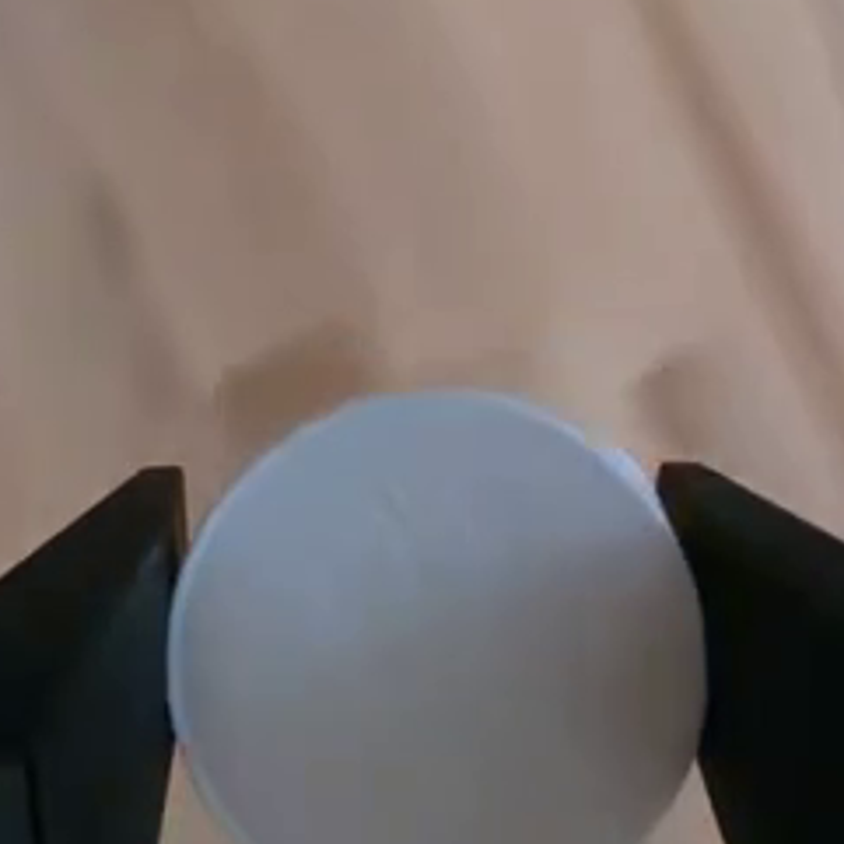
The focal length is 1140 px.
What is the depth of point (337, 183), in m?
0.26
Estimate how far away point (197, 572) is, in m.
0.09
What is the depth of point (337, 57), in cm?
26.3
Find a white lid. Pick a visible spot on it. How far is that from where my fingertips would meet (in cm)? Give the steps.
Where the fingertips would meet: at (441, 514), depth ≈ 10.9 cm
White lid: at (432, 607), depth ≈ 8.8 cm
Forward = object depth − fingertip depth = 8.8 − 10.9 = -2.1 cm
Right of the fingertips ≈ -0.3 cm
Down from the fingertips ≈ 0.4 cm
Straight-line distance = √(forward² + right² + down²) = √((-2.1)² + (-0.3)² + 0.4²) = 2.2 cm
